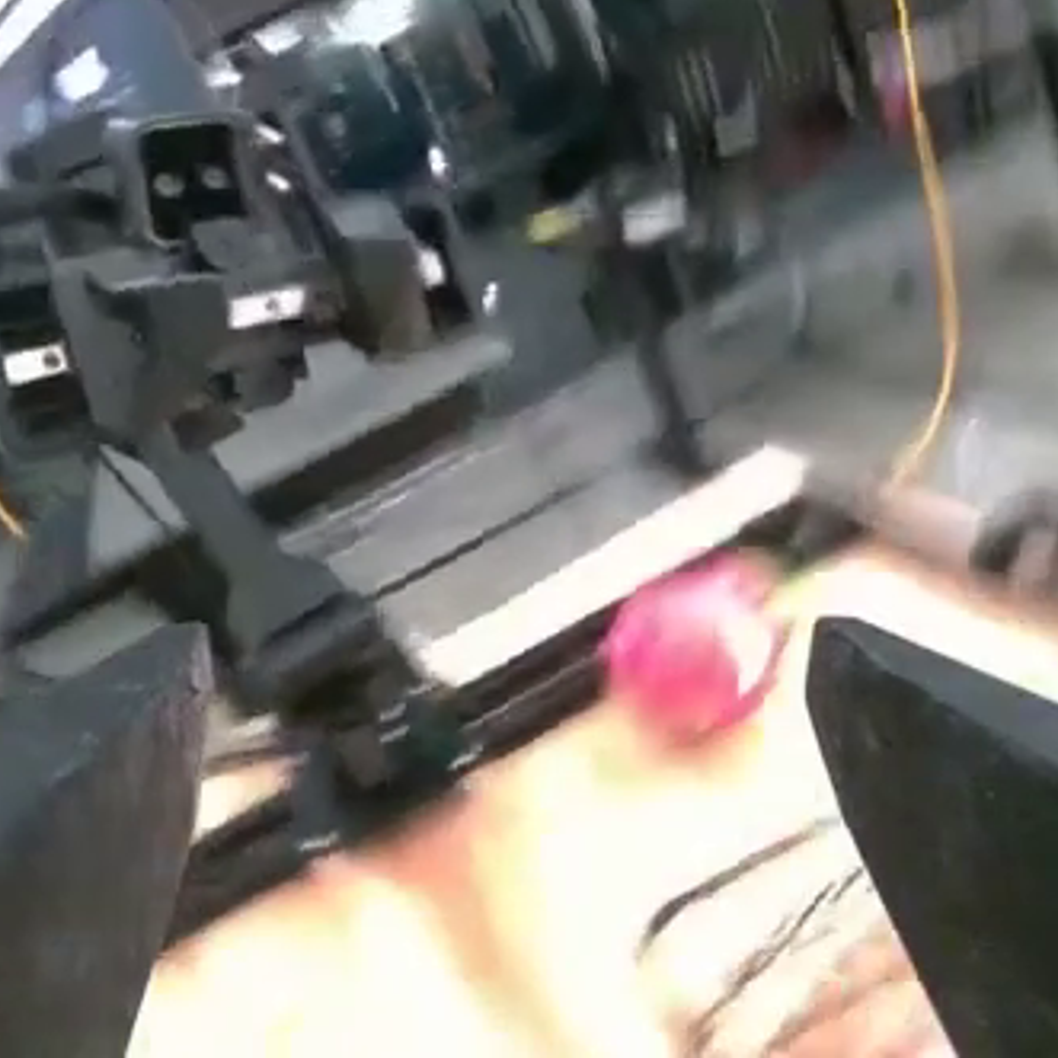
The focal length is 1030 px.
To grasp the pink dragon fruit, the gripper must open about 102mm.
